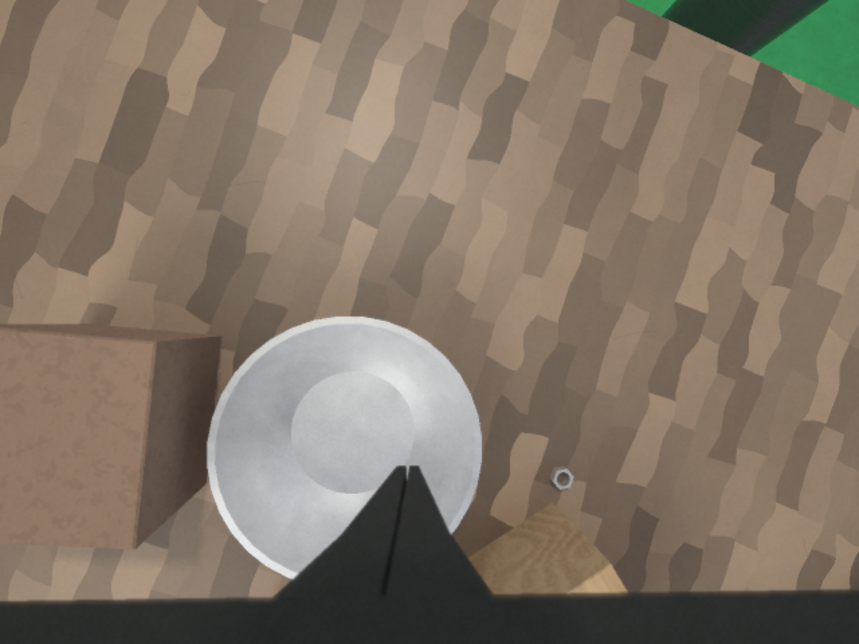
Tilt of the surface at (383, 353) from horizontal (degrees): 49°
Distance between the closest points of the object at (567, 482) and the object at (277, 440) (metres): 0.054 metres
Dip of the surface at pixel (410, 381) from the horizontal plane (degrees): 42°
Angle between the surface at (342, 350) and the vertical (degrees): 43°
